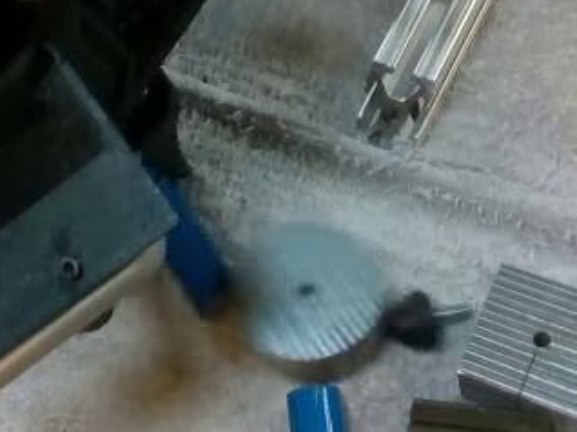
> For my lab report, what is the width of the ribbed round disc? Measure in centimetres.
5 centimetres
